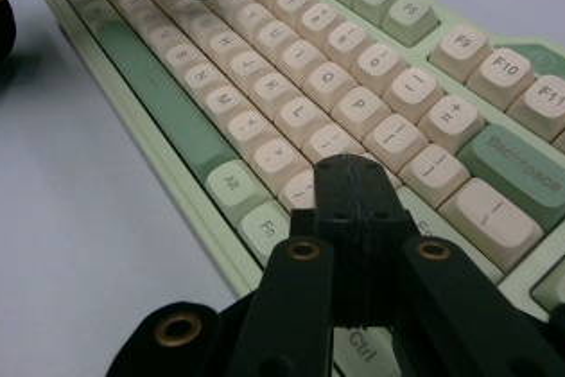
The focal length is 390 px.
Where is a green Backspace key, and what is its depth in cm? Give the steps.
Pixel: (519, 171)
Edges: (504, 195), (539, 151)
Span in pixels = √((539 − 504)² + (195 − 151)²) = 56 px
True span ≈ 1.9 cm
Depth = focal length × true span / span in pixels = 390 × 1.9 / 56 = 13.2 cm
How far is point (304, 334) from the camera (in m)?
0.049
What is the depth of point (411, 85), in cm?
15.0
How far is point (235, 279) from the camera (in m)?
0.128
